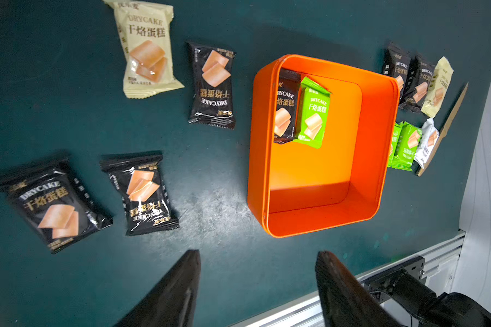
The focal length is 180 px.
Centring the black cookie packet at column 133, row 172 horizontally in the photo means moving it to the right.
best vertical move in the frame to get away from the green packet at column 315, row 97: down
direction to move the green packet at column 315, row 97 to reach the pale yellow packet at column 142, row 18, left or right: left
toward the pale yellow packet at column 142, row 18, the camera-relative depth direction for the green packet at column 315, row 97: closer
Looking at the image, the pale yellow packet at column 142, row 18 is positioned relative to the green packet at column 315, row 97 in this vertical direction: up.
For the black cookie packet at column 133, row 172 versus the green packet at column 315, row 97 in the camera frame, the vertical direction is down.
